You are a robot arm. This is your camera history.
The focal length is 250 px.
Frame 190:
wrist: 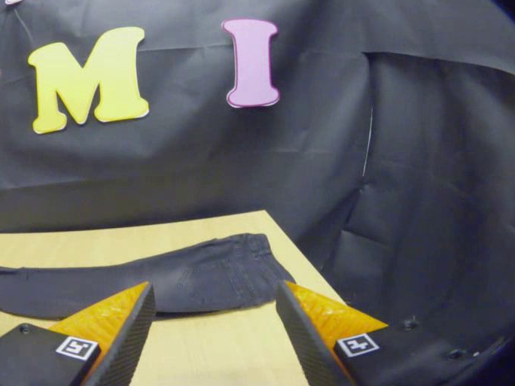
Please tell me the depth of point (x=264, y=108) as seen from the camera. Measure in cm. 66.1 centimeters.
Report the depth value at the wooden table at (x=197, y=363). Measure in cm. 27.6 centimeters.
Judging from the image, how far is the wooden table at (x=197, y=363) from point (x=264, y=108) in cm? 70.3 centimeters.
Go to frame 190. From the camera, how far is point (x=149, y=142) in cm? 56.9 centimeters.
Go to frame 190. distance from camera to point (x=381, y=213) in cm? 85.0 centimeters.
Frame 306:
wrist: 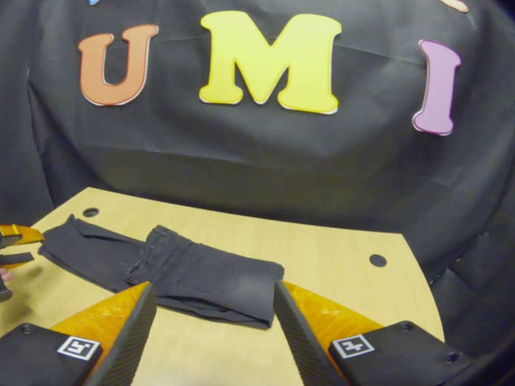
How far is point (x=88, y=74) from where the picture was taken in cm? 53.7 centimeters.
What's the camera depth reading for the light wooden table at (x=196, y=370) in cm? 27.6 centimeters.
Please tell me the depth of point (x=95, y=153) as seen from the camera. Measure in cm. 66.5 centimeters.
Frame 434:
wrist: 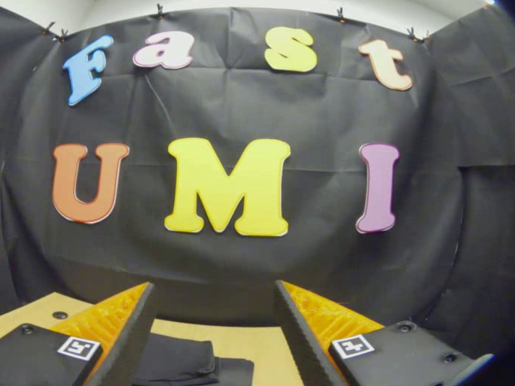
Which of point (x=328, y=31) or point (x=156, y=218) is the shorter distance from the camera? Point (x=156, y=218).
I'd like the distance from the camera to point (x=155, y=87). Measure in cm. 66.5 centimeters.
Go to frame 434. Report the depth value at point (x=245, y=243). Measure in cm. 65.3 centimeters.
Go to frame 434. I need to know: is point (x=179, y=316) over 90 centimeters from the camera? Nope.
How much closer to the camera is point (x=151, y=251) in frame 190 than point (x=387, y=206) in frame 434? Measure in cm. 13.6 centimeters.
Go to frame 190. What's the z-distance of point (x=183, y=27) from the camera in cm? 48.0 centimeters.
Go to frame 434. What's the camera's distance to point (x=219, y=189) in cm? 65.7 centimeters.
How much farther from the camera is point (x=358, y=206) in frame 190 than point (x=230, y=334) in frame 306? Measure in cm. 56.0 centimeters.
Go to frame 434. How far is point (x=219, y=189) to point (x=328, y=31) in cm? 86.6 centimeters.
